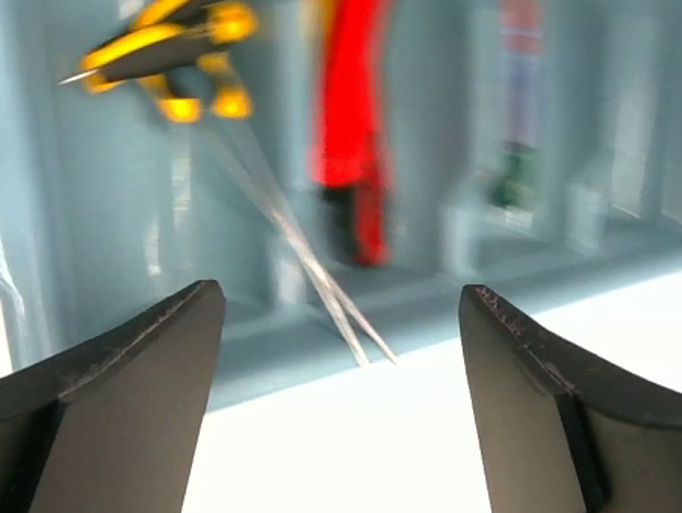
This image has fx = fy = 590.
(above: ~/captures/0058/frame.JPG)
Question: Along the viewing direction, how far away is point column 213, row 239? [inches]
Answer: 13.4 in

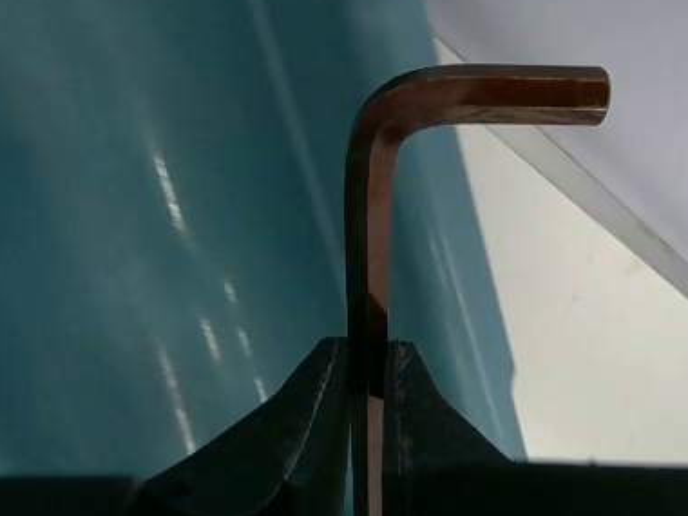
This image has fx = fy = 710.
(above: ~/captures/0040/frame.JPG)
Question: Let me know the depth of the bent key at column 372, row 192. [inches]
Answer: 4.3 in

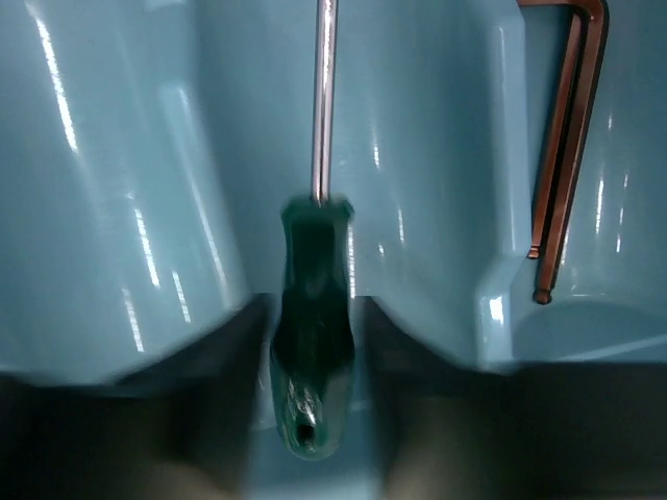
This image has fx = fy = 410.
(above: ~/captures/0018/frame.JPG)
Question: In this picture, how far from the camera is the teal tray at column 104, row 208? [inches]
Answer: 8.0 in

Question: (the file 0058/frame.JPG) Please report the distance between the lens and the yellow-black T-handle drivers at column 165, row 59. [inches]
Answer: 11.2 in

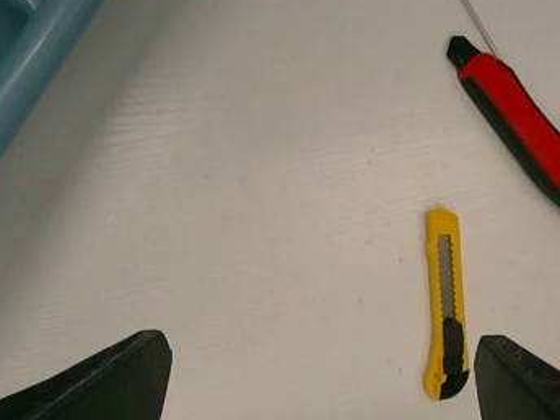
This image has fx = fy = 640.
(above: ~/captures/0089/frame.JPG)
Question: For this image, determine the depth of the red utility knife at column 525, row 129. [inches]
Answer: 16.6 in

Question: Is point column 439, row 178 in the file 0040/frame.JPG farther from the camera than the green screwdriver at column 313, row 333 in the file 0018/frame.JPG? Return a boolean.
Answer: true

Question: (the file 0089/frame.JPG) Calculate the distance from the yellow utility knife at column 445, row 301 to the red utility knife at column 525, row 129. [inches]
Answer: 5.1 in

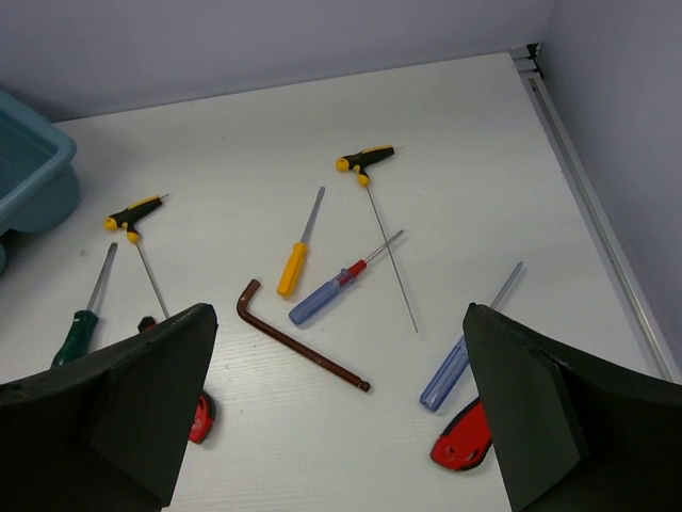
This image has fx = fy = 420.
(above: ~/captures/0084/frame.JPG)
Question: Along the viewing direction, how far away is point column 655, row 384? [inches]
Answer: 3.0 in

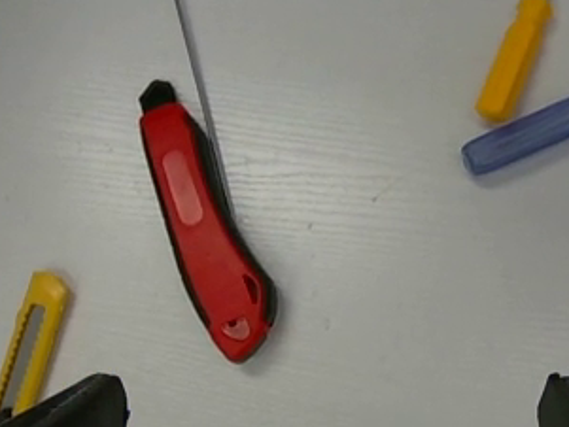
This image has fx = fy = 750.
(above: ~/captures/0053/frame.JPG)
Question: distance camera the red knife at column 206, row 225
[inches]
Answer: 14.6 in

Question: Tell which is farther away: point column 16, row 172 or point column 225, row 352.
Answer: point column 16, row 172

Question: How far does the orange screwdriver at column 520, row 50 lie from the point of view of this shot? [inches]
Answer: 14.3 in

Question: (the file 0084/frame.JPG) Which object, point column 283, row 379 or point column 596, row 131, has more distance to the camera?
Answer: point column 596, row 131

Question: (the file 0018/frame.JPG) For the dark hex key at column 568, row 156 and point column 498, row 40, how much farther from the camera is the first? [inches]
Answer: 2.8 in

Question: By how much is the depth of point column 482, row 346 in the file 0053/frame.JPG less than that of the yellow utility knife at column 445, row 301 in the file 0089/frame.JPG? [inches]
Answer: 2.7 in

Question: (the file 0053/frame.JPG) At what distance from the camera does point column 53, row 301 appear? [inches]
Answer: 15.4 in

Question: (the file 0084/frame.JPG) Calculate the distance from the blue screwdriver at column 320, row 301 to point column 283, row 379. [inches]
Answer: 3.5 in

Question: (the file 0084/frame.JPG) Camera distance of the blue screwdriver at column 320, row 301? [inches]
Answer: 17.8 in

